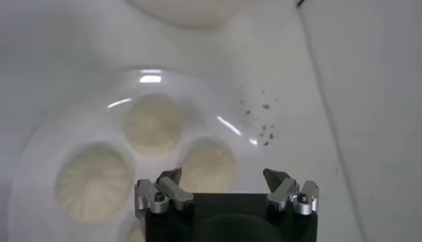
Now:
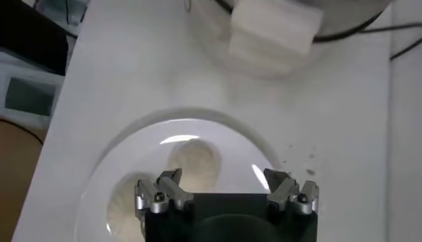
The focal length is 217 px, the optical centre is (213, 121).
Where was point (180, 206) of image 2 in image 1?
on the gripper
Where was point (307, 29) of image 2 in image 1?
out of view
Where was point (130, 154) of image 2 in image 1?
[75, 123]
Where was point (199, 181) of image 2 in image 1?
[166, 138]
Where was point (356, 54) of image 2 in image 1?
out of view
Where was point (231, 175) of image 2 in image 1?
[199, 124]
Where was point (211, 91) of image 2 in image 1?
[156, 44]
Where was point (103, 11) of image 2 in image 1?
out of view
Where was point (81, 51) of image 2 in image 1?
out of view
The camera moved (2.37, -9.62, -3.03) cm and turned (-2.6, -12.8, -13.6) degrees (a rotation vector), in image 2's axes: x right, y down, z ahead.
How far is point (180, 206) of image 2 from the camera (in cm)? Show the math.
Same point in image 1: it moves with the camera, so can't triangulate
Depth by eye: about 14.6 cm
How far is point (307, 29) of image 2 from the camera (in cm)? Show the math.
Same point in image 1: out of view, so can't triangulate
Depth by eye: about 19.8 cm
